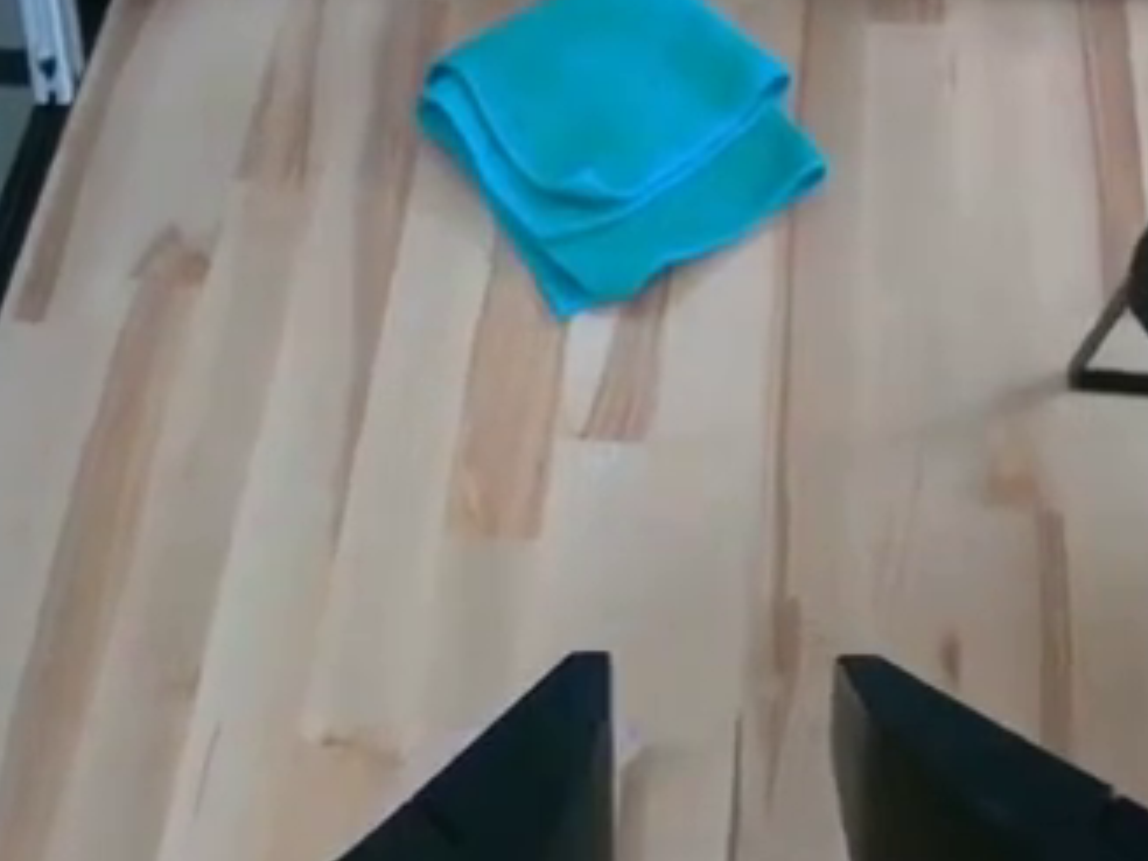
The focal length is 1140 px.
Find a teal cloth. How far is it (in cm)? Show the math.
Pixel: (603, 113)
Opposite edges: (492, 203), (762, 49)
Span in the image = √((762 - 492)² + (203 - 49)²) = 311 px
Real span ≈ 15.3 cm
Distance from the camera = focal length × real span / span in the image = 1140 × 15.3 / 311 = 56.1 cm
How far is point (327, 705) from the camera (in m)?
0.464
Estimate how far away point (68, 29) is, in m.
0.582
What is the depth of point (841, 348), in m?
0.517
